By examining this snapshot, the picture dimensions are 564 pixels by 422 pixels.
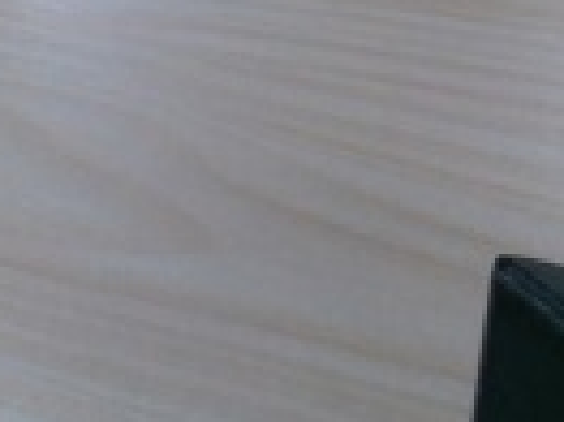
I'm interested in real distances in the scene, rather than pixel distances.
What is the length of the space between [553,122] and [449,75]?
24 mm

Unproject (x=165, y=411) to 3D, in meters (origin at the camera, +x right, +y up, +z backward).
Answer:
(-0.020, -0.034, -0.156)

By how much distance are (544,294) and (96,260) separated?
10.3cm

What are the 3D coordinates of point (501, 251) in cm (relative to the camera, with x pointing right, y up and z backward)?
(3.9, -0.8, -18.0)

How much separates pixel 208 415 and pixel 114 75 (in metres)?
0.092

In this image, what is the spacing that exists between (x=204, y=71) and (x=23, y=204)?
0.176 ft

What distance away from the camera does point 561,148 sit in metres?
0.198

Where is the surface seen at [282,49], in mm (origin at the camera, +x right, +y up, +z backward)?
(-1, 37, -220)

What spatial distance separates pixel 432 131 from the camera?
7.92 inches

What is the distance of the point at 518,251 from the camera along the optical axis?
0.180 m

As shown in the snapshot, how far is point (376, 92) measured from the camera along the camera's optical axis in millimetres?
209

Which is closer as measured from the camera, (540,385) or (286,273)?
(540,385)

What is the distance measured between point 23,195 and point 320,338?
0.069 metres

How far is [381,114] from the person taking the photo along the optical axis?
205 mm

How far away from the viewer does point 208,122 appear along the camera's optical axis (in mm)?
203

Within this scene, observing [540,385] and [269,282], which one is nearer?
[540,385]

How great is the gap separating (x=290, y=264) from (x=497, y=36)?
0.260 feet

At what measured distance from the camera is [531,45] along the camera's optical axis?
0.219m

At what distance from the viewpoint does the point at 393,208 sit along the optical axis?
18.7 centimetres

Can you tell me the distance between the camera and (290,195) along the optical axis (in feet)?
0.620
